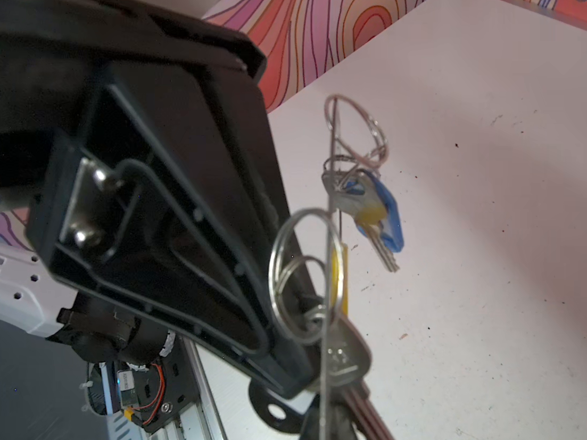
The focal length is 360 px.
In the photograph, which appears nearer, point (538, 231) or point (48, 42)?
point (48, 42)

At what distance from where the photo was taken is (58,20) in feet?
0.24

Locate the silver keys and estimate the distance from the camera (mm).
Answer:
[348,362], 88 mm

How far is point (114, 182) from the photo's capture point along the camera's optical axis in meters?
0.09

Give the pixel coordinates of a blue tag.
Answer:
[386, 214]

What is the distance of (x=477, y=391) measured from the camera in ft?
1.07

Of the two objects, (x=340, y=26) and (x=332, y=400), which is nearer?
(x=332, y=400)

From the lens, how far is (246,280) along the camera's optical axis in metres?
0.09

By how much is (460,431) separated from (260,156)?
1.107ft

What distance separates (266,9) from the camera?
618mm

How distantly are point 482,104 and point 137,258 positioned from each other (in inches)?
21.24

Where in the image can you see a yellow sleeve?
(336, 273)

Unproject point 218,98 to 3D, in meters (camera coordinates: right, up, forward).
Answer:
(-0.020, 0.030, 0.098)

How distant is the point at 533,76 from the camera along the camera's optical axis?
49.8 cm

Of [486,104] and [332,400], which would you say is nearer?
[332,400]

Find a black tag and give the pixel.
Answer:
(273,408)

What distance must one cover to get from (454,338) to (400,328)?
0.186 feet

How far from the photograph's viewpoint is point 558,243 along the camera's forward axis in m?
0.37

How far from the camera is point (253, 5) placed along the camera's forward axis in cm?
60.6

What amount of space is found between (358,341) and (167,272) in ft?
0.19

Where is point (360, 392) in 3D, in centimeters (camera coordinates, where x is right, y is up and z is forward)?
(1.7, -4.1, 9.0)
